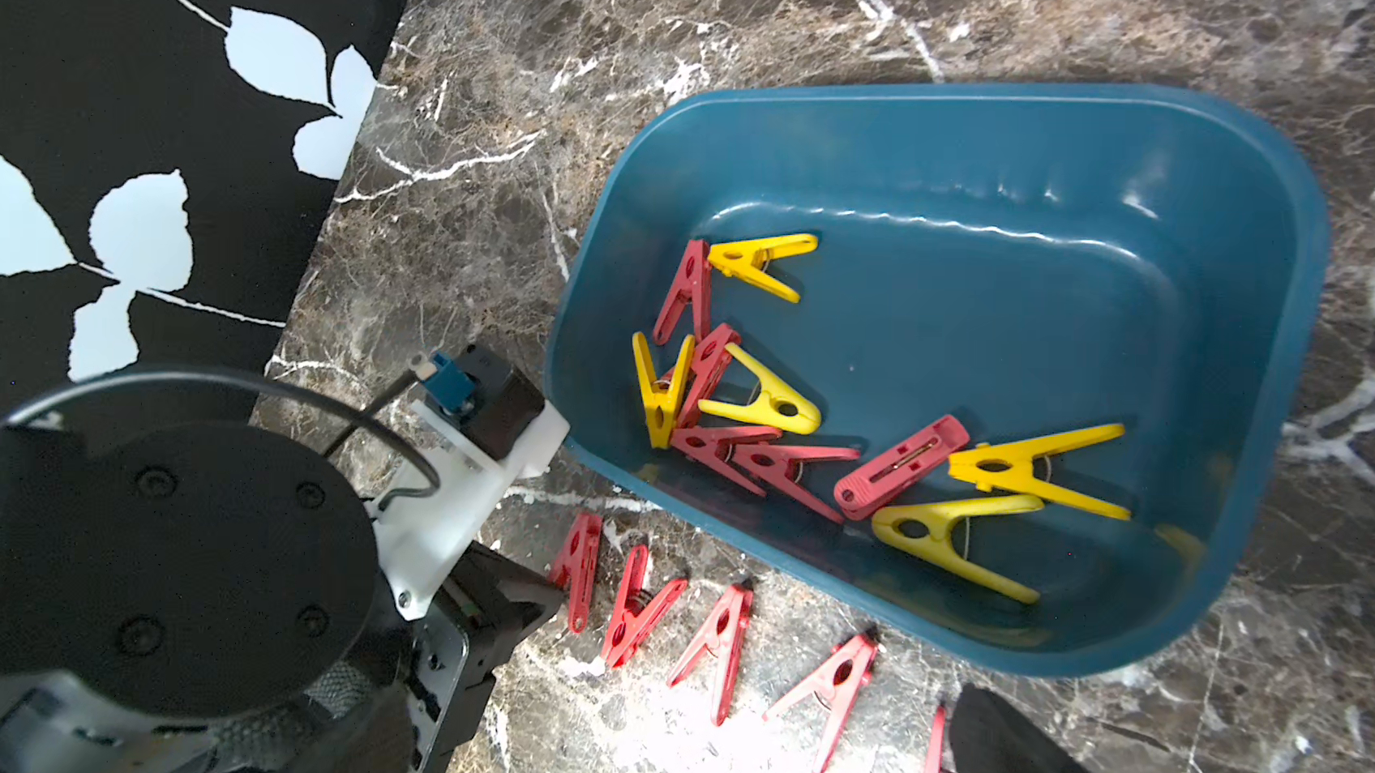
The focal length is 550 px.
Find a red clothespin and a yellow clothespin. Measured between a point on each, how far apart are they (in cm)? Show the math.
Red clothespin: at (897, 469), depth ≈ 21.3 cm
Yellow clothespin: at (995, 465), depth ≈ 20.9 cm
Offset in the image plane ≈ 3.6 cm
Depth offset = 21.3 − 20.9 = 0.4 cm
Total distance = √(offset in the image plane² + depth offset²) = √(3.6² + 0.4²) = 3.6 cm
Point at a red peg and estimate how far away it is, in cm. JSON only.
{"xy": [719, 638], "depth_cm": 24.5}
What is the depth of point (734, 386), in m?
0.276
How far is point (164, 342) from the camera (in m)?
0.530
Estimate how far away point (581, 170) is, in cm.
37.6
